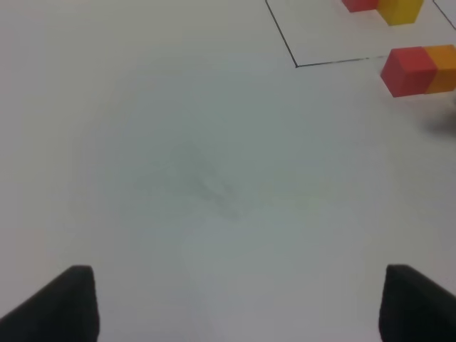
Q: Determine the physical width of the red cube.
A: About 5.6 cm.
